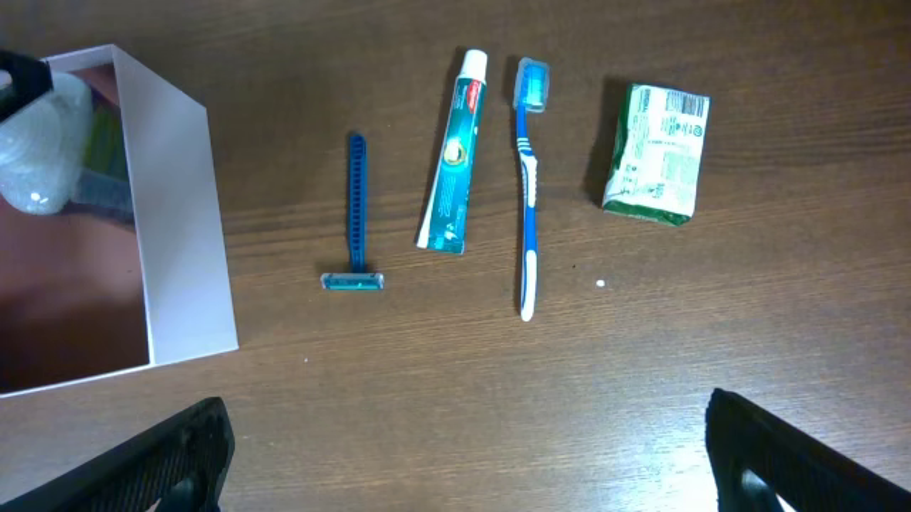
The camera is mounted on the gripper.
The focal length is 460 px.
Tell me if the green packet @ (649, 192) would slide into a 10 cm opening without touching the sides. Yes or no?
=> Yes.
